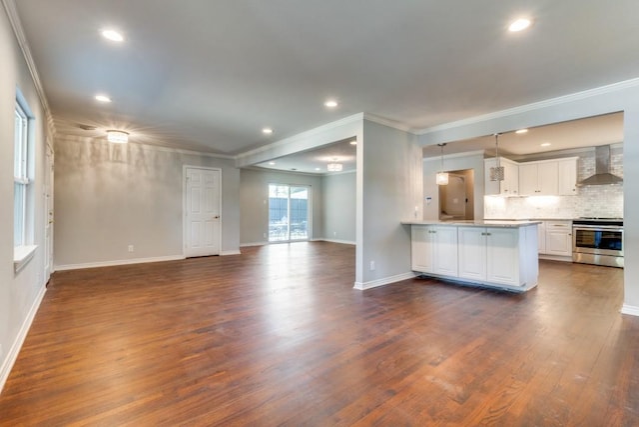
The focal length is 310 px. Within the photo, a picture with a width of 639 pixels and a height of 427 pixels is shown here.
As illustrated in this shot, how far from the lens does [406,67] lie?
295 centimetres

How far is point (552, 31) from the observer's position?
2340mm

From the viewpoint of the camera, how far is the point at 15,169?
2.89 m

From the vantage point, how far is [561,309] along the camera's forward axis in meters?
3.45

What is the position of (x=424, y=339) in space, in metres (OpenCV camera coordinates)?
(0.91, 1.09, 2.64)

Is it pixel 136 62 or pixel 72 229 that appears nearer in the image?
pixel 136 62

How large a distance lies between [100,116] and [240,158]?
3.37 metres

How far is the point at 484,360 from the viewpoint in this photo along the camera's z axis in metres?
2.27

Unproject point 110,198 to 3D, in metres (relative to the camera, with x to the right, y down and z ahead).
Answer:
(-4.20, -0.30, 6.15)

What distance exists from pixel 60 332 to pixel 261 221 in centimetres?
728

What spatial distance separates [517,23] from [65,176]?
7.13 m

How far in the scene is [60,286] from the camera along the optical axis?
14.6 feet

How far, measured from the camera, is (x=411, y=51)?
8.67 ft

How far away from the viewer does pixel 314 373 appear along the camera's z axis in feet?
6.89

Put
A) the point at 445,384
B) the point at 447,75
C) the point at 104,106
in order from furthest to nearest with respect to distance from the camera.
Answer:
the point at 104,106 → the point at 447,75 → the point at 445,384

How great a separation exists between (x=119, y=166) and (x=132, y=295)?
3.43 meters

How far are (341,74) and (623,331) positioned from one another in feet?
11.8

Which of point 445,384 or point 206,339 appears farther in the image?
point 206,339

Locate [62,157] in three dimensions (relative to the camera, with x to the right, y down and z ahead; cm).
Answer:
(-477, -104, 568)

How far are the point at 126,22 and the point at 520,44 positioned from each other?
310cm

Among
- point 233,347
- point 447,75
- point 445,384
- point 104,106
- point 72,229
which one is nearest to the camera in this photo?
point 445,384

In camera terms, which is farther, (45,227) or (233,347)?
(45,227)

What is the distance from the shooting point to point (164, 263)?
638 cm
